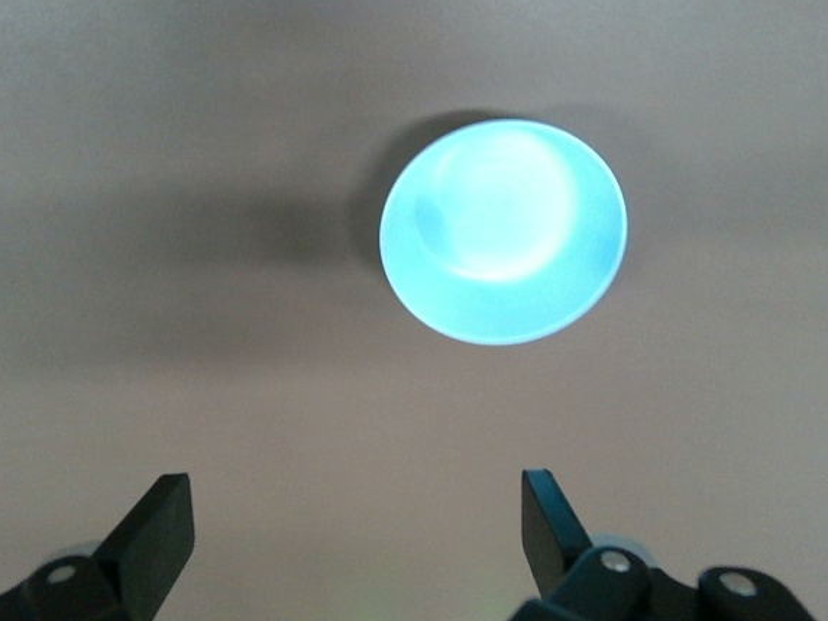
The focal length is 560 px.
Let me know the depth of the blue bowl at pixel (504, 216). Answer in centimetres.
Somewhere near 30.8 cm.
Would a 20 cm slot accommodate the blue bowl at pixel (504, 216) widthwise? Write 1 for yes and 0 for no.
1
